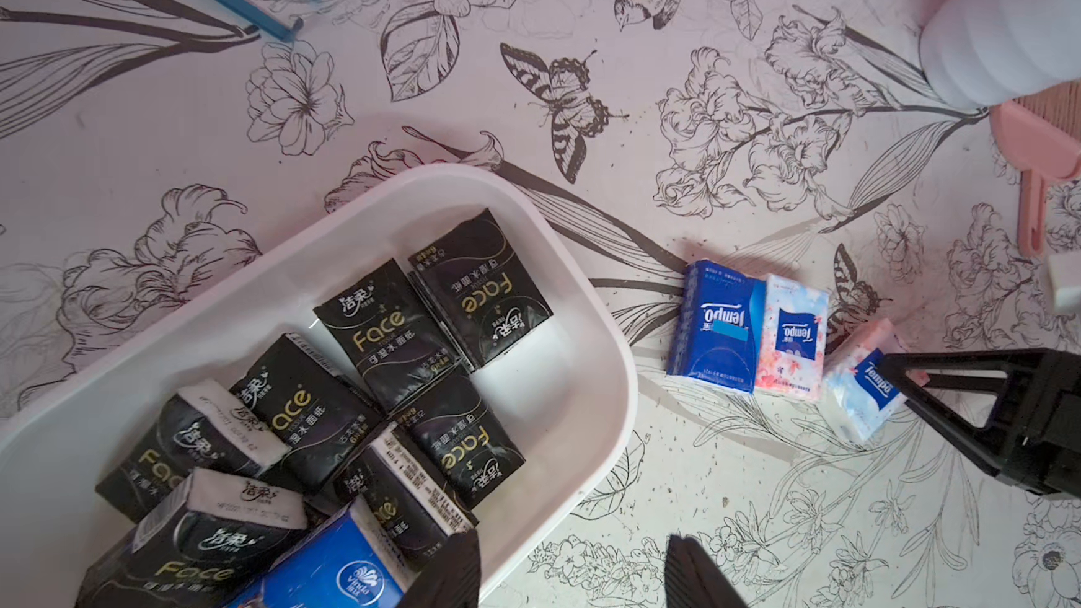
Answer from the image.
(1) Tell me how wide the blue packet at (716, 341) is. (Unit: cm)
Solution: about 5.4 centimeters
